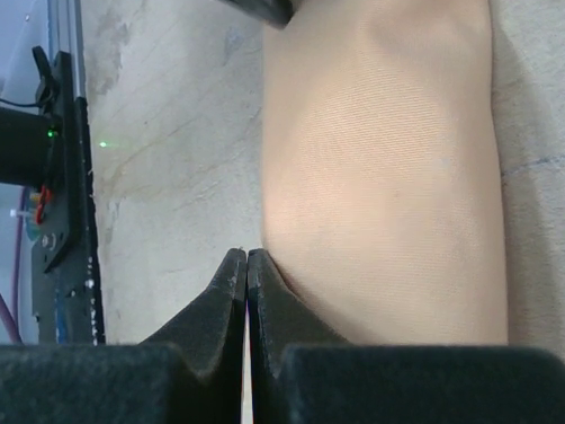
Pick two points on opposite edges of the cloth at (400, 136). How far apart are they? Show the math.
Actual size ≈ 6.8 cm
Edge pixels: (263, 139), (493, 134)
Size in pixels = √((493 - 263)² + (139 - 134)²) = 230 px
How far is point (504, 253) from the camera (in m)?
0.12
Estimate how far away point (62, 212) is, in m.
0.38
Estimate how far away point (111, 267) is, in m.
0.32
